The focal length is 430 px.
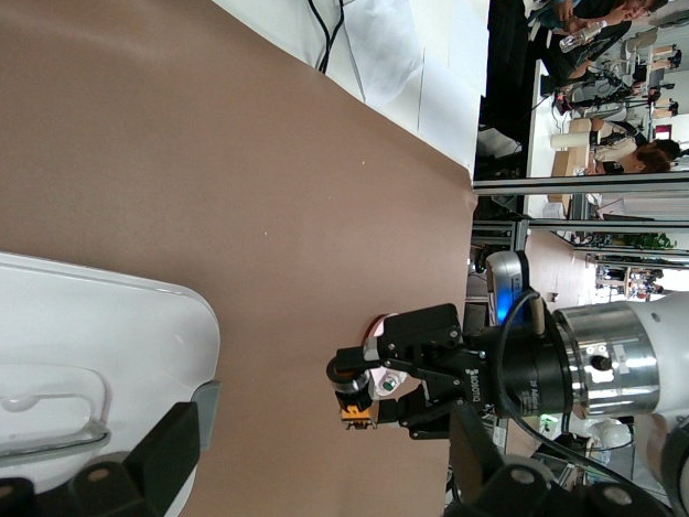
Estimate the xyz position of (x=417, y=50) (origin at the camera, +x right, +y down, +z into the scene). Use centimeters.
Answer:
(16.7, -47.8, 98.1)

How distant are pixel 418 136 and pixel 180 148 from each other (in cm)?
63.3

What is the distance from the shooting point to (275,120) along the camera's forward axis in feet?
2.150

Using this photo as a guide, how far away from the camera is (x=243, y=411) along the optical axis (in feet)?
2.111

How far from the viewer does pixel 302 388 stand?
74.8 cm

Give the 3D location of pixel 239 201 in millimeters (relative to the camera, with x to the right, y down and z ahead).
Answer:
(-150, -82, 615)

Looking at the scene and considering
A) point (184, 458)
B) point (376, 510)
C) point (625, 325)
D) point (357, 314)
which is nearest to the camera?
point (184, 458)

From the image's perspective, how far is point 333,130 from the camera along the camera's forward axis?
76.6 centimetres

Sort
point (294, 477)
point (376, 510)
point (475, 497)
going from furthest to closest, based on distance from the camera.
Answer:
point (376, 510), point (294, 477), point (475, 497)

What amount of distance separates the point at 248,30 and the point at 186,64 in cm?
12.3

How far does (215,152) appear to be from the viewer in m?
0.577

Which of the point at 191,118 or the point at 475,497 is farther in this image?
the point at 191,118

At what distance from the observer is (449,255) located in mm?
1192

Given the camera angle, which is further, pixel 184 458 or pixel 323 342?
pixel 323 342

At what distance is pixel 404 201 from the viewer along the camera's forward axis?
97.7cm

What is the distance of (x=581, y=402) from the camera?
0.321m

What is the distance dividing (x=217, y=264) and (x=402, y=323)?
32.4 cm

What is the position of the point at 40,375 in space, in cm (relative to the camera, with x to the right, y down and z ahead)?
(-21.5, 8.3, 30.2)

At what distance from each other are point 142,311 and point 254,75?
0.404 meters

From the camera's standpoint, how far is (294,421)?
738mm

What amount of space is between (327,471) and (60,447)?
0.613 metres

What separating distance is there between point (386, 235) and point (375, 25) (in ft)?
1.379

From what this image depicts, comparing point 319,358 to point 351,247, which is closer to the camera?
point 319,358
